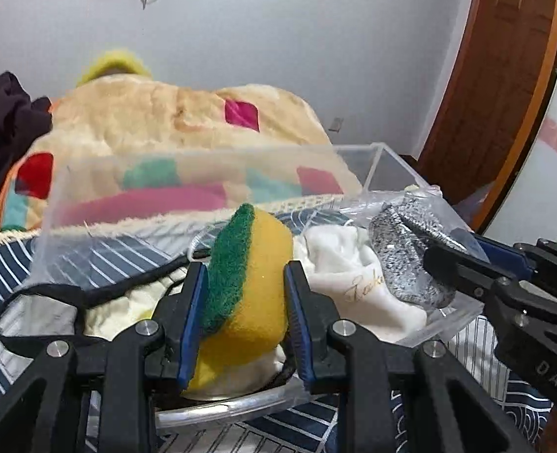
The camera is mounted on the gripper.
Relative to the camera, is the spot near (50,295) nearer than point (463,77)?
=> Yep.
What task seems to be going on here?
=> A gripper seems to be picking up a green and yellow item from a clear bin of mixed objects.
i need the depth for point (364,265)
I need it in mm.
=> The depth is 155 millimeters.
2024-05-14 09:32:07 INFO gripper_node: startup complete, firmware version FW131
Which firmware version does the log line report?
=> The log line reports firmware version FW131.
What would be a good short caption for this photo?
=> Robot gripper reaching into a clear bin
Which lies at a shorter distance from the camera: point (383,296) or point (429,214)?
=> Point (383,296) is the nearer one.
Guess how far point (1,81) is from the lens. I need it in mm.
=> It's 394 millimeters away.
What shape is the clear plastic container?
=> Rectangular, with rounded corners
